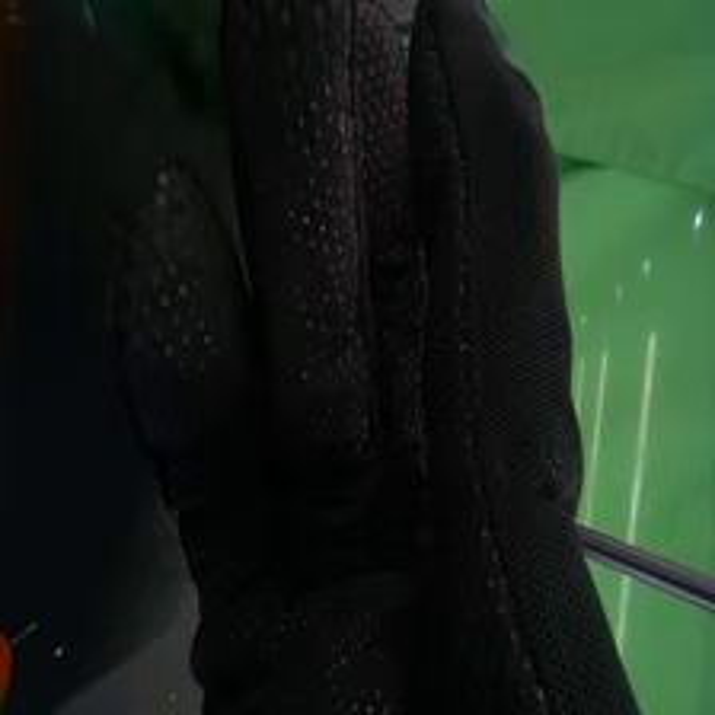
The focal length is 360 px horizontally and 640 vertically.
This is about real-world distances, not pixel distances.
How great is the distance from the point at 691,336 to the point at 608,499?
341 mm

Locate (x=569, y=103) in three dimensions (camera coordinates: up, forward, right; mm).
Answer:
(452, 1143, 667)

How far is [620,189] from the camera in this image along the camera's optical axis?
1.098 metres

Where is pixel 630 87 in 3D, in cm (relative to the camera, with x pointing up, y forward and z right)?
(45.9, 109.0, 82.2)

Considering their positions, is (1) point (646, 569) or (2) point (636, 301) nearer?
(1) point (646, 569)

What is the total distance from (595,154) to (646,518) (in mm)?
627

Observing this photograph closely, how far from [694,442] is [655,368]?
0.453ft

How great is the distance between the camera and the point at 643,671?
1.022m

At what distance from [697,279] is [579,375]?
1.098 ft

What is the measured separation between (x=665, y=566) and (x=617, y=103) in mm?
1031

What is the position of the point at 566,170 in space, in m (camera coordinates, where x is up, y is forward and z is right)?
(0.336, 1.160, 0.666)

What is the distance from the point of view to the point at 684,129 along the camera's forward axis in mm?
1043

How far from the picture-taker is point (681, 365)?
1.009 metres

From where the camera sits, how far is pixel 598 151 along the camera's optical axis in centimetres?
111.7

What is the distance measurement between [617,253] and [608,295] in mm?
77

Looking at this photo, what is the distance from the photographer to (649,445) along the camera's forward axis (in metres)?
1.019

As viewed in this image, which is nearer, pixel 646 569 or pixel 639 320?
pixel 646 569

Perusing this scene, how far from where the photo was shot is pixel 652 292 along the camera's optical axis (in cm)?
105.2

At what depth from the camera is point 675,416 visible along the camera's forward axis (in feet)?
3.288

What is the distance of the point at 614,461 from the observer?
1.054 meters

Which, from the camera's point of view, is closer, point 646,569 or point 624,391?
point 646,569
